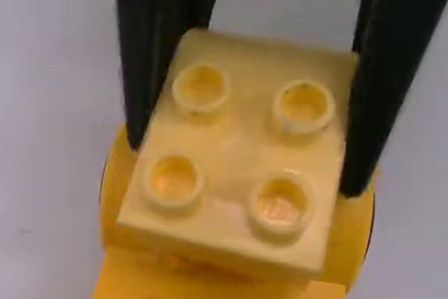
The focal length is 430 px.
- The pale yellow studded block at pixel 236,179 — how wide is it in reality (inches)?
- 1.3 in
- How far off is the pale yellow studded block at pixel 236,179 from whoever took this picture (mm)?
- 69 mm
